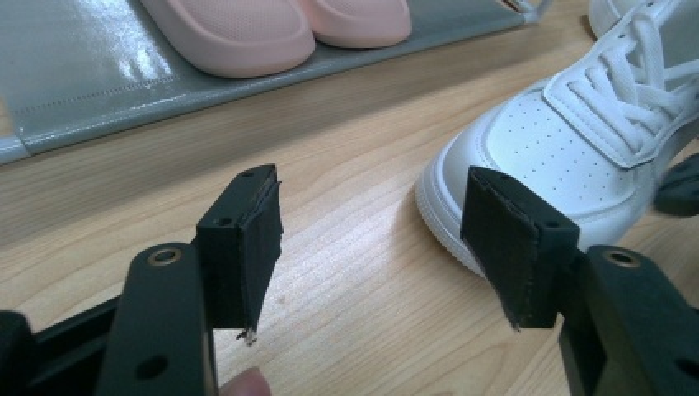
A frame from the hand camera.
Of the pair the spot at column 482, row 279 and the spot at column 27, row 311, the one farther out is the spot at column 482, row 279.
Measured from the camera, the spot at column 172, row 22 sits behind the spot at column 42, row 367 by 150 mm.
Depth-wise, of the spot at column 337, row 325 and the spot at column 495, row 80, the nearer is the spot at column 337, row 325.
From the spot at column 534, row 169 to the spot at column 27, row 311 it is 220 mm.
